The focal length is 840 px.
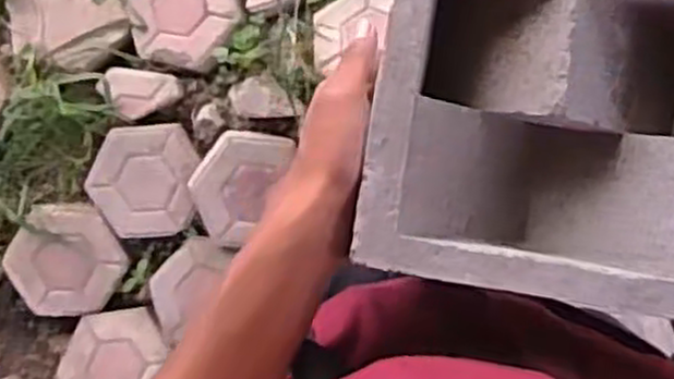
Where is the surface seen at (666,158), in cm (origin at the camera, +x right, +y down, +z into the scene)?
(18.3, -1.7, 45.4)

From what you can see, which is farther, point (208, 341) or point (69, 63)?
point (69, 63)

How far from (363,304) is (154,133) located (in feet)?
3.42

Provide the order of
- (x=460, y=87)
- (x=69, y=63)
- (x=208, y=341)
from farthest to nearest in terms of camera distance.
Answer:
(x=69, y=63)
(x=460, y=87)
(x=208, y=341)

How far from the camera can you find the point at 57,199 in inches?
61.15

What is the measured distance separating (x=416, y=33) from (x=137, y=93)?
1150 mm

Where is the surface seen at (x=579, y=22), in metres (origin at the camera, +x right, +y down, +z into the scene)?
(0.134, -0.092, 0.451)

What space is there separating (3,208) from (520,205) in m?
1.28

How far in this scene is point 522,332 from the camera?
512 mm

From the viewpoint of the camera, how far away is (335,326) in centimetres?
53.3

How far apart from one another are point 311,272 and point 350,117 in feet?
0.29

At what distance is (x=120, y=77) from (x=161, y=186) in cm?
20.6

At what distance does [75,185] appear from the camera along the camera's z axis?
1560 millimetres

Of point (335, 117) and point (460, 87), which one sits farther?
point (460, 87)

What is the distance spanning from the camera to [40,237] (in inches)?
60.88

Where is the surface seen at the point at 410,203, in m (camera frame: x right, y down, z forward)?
(0.041, 0.007, 0.469)

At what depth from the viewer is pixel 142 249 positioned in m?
1.56

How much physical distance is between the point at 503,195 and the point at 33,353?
1351mm

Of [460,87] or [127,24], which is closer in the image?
[460,87]

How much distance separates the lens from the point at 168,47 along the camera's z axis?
59.85 inches

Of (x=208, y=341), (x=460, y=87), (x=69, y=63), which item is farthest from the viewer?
(x=69, y=63)

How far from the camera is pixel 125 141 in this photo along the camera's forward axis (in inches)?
59.53

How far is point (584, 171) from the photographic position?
1.621 feet
